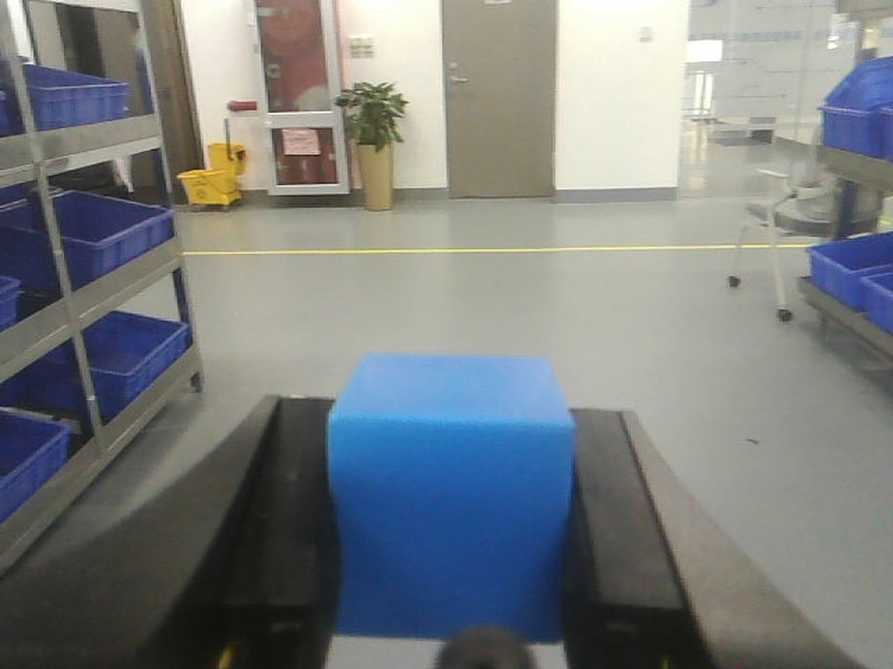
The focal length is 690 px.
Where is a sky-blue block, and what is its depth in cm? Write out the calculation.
Position in the image: (451, 446)
Edges: (332, 493), (568, 500)
Size in the image = sqrt((568 - 332)^2 + (500 - 493)^2) = 236 px
Physical size: about 3.1 cm
Distance from the camera = focal length * physical size / size in the image = 690 * 3.1 / 236 = 9.1 cm
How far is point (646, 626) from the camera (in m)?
0.070
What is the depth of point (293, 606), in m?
0.076
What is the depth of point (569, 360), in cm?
260.9
